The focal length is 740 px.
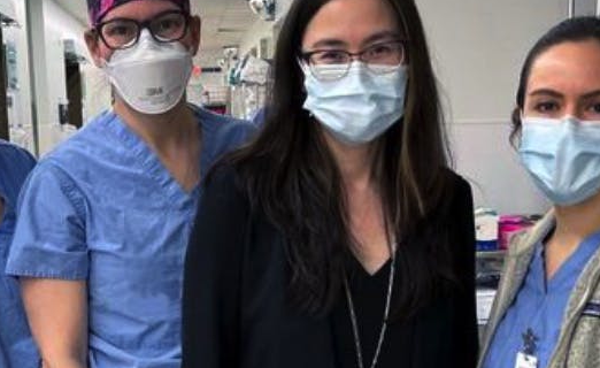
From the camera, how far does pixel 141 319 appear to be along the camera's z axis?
1.09 m

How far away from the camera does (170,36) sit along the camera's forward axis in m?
1.20

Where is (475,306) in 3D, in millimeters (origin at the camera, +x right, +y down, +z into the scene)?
(274, 193, 1198)

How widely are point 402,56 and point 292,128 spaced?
195mm

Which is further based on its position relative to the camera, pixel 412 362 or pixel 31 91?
pixel 31 91

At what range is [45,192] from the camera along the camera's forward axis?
3.56ft

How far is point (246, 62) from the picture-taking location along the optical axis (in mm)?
4475

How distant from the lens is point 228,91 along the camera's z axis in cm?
633

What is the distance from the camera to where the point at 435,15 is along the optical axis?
152 inches

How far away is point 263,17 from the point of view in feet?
29.1

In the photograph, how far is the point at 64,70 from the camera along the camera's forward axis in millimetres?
9930

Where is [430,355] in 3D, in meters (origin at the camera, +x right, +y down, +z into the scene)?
(0.18, 0.25, 1.08)

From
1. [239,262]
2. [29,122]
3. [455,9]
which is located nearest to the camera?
[239,262]

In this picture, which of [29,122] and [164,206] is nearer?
[164,206]

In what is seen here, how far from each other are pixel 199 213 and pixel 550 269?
58cm

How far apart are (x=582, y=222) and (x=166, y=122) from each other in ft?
2.25

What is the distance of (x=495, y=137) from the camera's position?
3947mm

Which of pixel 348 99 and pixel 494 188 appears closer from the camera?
pixel 348 99

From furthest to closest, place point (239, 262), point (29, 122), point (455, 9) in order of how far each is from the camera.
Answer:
point (29, 122)
point (455, 9)
point (239, 262)

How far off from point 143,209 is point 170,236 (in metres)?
0.06

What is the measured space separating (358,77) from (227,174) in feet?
0.77

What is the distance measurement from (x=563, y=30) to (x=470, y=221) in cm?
33

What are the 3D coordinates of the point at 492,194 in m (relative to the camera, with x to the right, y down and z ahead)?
(0.99, 0.06, 3.97)
